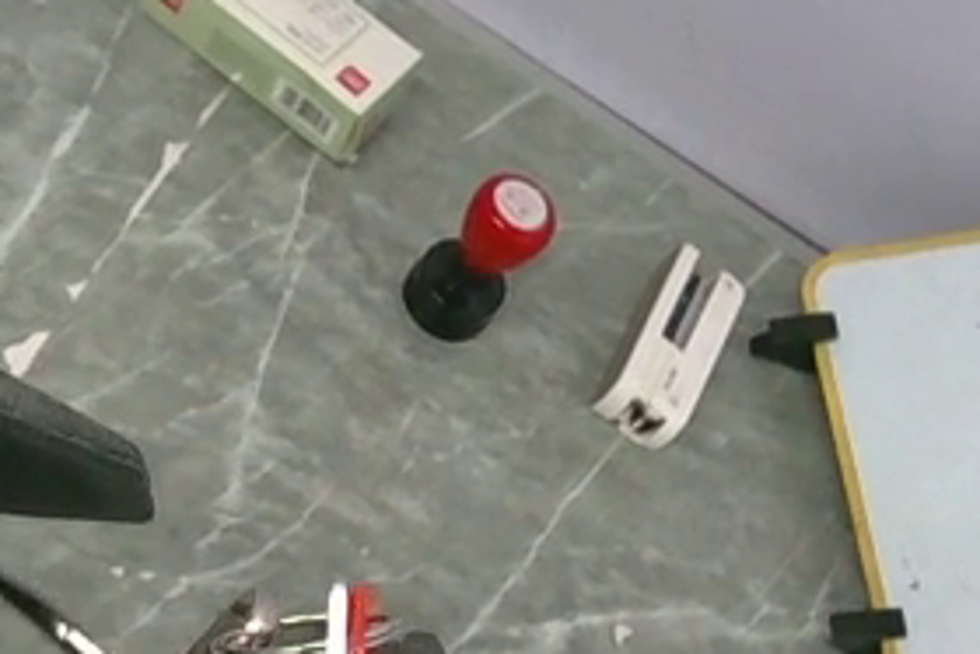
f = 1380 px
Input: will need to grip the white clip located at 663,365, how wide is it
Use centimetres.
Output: 4.2
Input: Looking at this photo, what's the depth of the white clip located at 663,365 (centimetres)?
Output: 60.6
